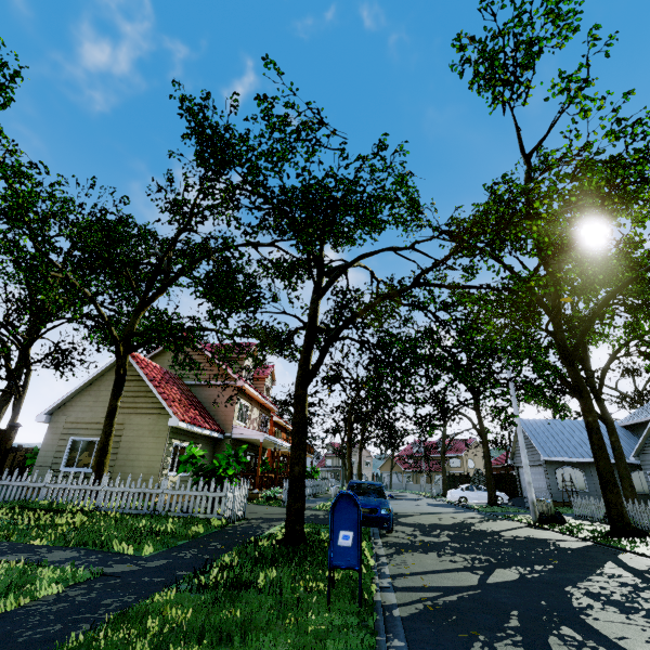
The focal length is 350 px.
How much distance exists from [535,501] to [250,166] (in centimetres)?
1832

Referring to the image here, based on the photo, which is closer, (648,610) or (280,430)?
(648,610)

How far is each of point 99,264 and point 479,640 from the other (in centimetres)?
1735

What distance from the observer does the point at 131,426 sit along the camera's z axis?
15464 mm

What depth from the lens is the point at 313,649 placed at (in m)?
3.21

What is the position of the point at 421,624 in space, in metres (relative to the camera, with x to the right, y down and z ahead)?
(1.12, 3.46, 4.01)

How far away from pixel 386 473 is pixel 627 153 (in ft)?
226

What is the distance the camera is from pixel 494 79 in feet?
33.4

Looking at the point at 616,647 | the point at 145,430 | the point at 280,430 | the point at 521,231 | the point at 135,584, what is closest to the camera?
the point at 616,647

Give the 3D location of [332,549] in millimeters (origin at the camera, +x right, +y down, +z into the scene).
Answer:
(87, 2935, 4524)

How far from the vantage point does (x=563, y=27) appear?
958cm

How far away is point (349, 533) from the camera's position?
4585 mm

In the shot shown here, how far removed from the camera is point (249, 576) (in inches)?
198

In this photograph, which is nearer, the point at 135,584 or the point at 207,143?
the point at 135,584

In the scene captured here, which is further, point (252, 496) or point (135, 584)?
point (252, 496)

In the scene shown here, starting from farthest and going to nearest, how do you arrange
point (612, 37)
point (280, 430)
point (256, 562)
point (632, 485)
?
point (280, 430), point (632, 485), point (612, 37), point (256, 562)

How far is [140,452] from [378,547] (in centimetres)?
1129

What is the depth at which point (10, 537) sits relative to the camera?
6.69 meters

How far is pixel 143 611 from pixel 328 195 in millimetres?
8131

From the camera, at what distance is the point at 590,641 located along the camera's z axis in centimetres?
377

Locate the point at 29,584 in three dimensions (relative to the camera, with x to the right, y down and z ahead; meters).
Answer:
(-3.88, 3.41, 4.51)

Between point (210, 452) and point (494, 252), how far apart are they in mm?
18549

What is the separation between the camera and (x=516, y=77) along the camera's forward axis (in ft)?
33.8
